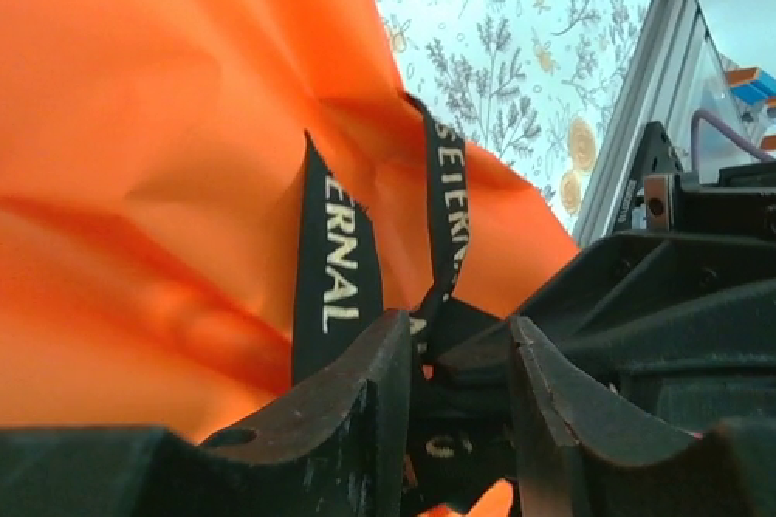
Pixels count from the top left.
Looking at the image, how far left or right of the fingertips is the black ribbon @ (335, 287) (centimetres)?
3 centimetres left

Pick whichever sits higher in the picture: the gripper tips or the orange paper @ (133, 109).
the orange paper @ (133, 109)

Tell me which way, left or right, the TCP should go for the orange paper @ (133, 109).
left

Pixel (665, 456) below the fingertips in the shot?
yes

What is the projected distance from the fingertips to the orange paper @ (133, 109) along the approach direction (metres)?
0.04 metres

